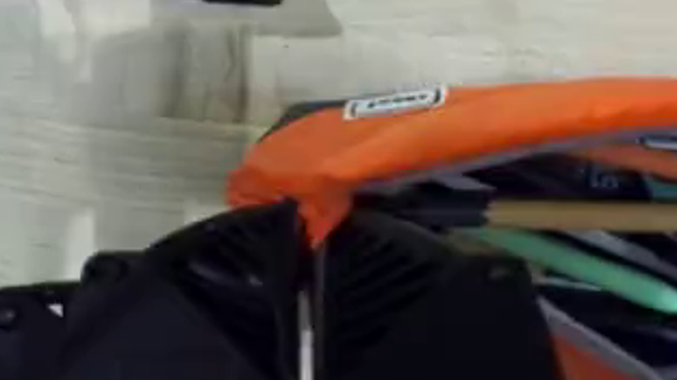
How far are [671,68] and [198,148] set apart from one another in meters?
0.20

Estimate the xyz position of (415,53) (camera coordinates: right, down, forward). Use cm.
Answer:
(3.3, -5.9, 33.9)

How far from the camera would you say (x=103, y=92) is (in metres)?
0.37

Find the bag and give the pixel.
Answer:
(615, 127)

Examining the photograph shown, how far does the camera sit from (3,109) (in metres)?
0.38

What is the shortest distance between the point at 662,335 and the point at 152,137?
226 mm

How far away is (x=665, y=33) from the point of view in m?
0.32

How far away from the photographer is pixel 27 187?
376 mm

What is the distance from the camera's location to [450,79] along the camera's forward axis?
1.099 ft

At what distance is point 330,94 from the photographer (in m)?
0.35

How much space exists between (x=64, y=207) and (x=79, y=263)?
0.03 metres

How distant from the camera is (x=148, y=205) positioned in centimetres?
36.2

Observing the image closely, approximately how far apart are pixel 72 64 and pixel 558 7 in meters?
0.22

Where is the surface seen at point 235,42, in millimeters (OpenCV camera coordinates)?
(-47, -67, 357)

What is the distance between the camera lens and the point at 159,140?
0.36m
